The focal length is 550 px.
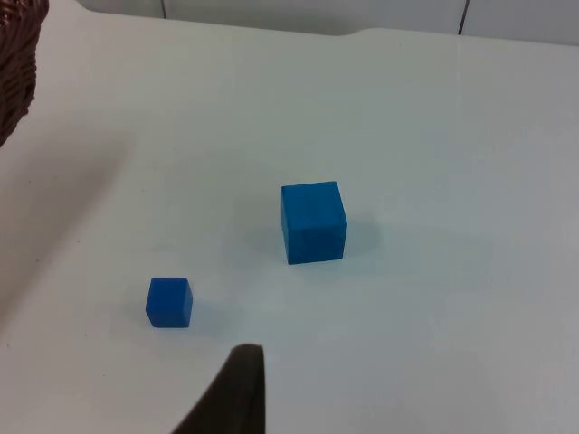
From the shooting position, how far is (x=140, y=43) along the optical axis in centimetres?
72.1

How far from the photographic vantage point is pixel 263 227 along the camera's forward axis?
51.3cm

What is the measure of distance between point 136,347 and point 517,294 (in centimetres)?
31.2

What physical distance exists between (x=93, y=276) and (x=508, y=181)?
40.2 centimetres

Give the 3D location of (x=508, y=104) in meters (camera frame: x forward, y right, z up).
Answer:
(0.628, 0.249, 0.146)

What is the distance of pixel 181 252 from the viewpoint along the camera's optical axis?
0.495 metres

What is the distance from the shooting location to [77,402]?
40.5cm

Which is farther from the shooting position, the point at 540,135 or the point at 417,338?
the point at 540,135

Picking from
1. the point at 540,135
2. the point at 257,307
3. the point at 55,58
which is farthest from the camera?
the point at 55,58

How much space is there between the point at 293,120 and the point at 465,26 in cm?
28.3

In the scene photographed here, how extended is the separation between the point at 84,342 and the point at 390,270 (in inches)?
10.16

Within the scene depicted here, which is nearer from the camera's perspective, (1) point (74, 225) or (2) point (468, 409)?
(2) point (468, 409)

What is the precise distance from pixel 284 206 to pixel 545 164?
286mm

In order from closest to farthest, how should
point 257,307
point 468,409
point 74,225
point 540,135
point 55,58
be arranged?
point 468,409 < point 257,307 < point 74,225 < point 540,135 < point 55,58

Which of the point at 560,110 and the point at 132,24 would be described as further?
the point at 132,24

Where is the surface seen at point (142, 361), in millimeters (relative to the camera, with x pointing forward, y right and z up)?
(426, -112, -99)

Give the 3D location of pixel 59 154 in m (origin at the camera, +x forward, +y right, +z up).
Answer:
(0.583, -0.240, 0.083)

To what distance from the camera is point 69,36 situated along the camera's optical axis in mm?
735

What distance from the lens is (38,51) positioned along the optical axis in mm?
713

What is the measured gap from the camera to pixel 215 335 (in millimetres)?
439

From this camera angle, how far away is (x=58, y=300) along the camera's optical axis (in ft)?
1.521

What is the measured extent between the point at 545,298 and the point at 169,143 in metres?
0.394

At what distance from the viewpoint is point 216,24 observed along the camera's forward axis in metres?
0.769
